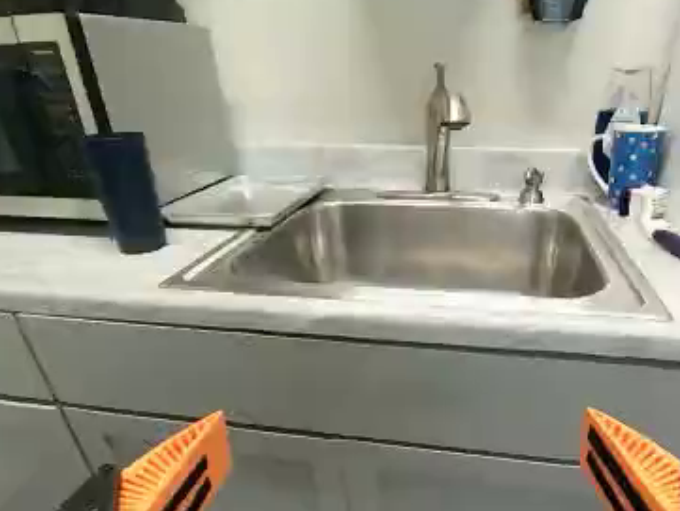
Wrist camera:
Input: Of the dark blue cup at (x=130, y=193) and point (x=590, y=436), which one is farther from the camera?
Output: The dark blue cup at (x=130, y=193) is the more distant one.
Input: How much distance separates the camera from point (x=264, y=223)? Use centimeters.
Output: That's 81.9 centimeters.
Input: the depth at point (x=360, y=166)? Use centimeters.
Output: Depth: 106.3 centimeters.
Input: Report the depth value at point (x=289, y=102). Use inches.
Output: It's roughly 43.0 inches from the lens.
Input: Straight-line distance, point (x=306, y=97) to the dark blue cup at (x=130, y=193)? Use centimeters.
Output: Approximately 50.5 centimeters.
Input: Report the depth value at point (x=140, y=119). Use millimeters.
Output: About 830 millimeters from the camera.
